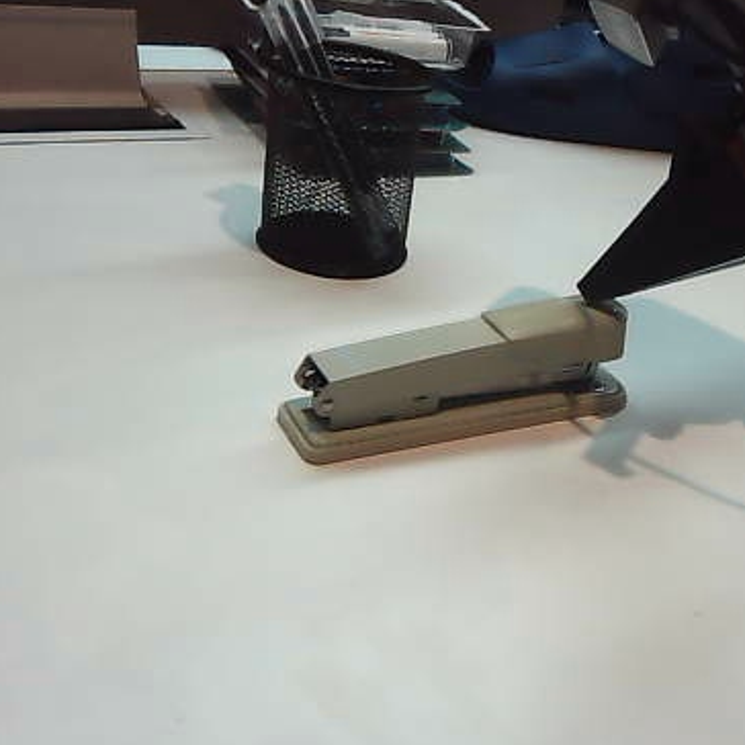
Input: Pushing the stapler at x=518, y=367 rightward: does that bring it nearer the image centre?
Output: No
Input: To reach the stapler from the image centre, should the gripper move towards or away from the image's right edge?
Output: Towards
